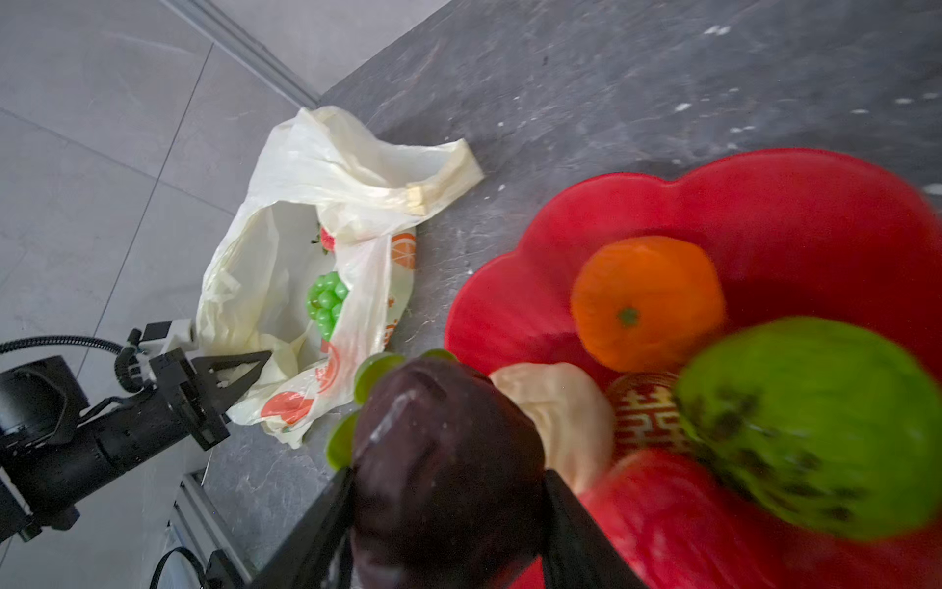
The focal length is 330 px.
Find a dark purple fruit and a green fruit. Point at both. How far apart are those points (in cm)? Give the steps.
Dark purple fruit: at (429, 402), depth ≈ 8.0 cm
Green fruit: at (816, 422), depth ≈ 10.2 cm
Gap in the image plane ≈ 11.9 cm
Depth gap = 10.2 − 8.0 = 2.2 cm
Distance = √(gap in the image plane² + depth gap²) = √(11.9² + 2.2²) = 12.1 cm
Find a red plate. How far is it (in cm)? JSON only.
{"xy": [764, 203], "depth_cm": 15.3}
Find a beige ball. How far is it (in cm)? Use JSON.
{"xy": [560, 408], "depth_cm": 15.6}
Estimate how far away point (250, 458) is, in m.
0.452
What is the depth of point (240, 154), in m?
0.637
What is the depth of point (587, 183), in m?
0.195
